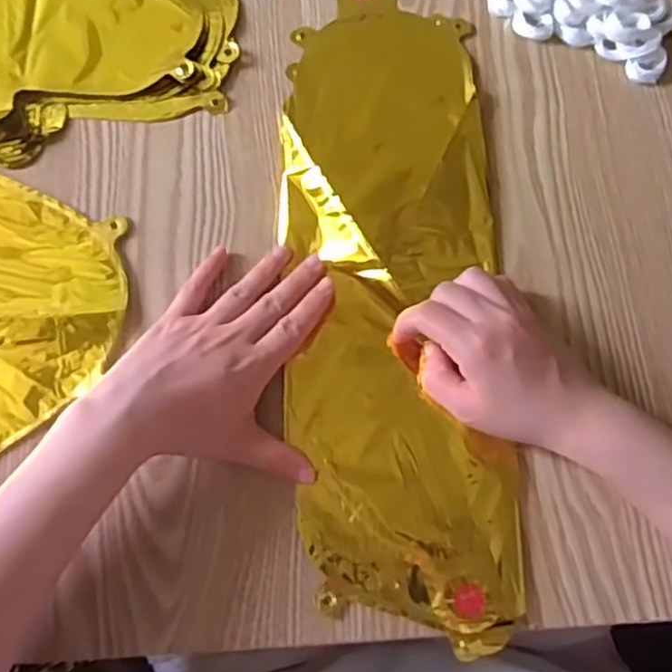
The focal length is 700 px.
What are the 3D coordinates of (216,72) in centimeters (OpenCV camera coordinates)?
(-8.2, -18.2, 47.8)

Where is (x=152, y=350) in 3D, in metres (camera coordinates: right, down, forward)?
(-0.104, 0.008, 0.396)

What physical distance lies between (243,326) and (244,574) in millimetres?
142

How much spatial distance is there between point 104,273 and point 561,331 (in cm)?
29.0

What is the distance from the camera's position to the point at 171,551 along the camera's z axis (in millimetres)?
400

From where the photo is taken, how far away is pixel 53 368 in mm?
430

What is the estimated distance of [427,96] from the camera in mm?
473

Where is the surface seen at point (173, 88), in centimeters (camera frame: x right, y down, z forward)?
(-11.2, -17.1, 47.8)

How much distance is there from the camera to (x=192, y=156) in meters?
0.47

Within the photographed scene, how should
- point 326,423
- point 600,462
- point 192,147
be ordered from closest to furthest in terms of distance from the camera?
point 600,462 → point 326,423 → point 192,147

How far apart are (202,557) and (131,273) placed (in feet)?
0.59

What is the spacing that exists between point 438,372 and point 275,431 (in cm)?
10.4

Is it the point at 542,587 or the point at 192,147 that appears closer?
the point at 542,587

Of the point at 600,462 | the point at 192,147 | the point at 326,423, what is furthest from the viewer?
the point at 192,147

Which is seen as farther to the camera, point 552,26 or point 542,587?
point 552,26

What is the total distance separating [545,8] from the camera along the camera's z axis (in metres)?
0.48

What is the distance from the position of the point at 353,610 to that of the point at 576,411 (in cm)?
16.5

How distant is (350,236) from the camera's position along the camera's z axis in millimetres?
433

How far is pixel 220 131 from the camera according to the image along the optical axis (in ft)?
1.55

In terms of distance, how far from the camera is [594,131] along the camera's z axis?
46.9 centimetres

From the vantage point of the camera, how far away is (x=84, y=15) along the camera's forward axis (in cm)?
49.0

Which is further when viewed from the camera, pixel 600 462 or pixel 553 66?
pixel 553 66

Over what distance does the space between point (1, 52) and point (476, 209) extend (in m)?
0.34
